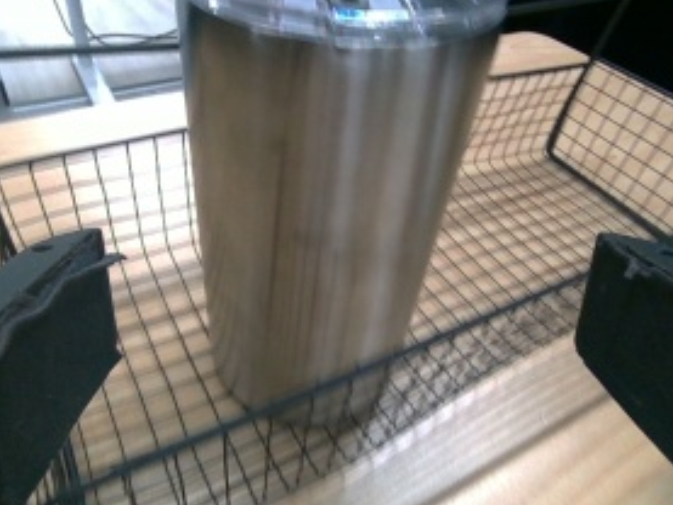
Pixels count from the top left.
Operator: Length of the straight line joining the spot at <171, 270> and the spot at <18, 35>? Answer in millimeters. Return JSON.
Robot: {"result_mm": 2230}
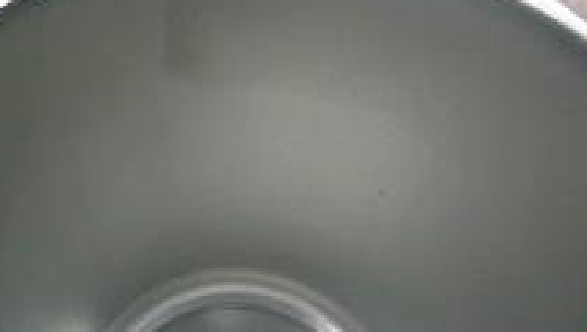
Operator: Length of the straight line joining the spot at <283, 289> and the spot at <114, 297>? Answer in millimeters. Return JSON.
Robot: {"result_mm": 40}
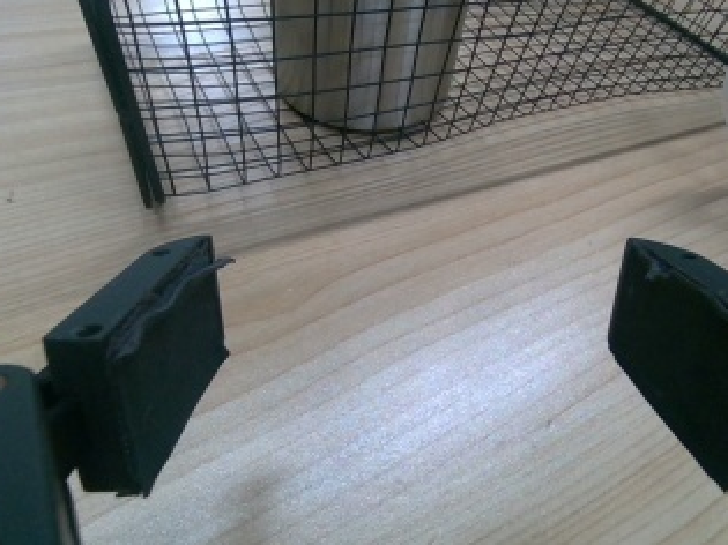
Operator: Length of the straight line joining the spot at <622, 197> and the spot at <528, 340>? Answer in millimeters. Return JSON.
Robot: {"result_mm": 99}
